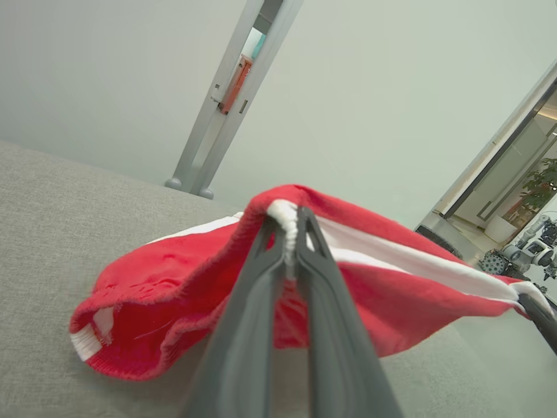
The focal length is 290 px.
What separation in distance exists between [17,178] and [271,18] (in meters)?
0.560

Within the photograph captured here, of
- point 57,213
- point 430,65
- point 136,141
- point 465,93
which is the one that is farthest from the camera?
point 465,93

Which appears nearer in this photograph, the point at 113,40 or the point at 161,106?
the point at 113,40

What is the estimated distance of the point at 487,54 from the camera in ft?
2.879

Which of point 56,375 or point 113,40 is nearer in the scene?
point 56,375

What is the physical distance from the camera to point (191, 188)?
2.540 ft

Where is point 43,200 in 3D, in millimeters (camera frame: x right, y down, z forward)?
(-241, -9, 287)

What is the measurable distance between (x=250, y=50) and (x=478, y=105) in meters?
0.884

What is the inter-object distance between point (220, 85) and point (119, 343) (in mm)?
590

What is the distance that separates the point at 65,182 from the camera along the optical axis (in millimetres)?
332

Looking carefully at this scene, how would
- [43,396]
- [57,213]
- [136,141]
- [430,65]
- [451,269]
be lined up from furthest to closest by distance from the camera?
[430,65] → [136,141] → [57,213] → [43,396] → [451,269]

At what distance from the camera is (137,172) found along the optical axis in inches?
27.34

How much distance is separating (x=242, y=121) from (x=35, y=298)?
58.4 cm

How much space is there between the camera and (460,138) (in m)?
1.061

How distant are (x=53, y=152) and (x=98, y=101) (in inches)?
6.11

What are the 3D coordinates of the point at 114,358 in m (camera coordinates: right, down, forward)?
(-0.110, 0.100, 0.190)

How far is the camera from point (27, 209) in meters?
0.268

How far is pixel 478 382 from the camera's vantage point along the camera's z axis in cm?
43.3

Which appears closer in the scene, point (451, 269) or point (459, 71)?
point (451, 269)

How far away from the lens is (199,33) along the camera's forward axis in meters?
0.571

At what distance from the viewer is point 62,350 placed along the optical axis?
193mm

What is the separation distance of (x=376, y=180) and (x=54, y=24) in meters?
0.948

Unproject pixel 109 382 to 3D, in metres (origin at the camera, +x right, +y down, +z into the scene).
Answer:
(-0.114, 0.118, 0.193)
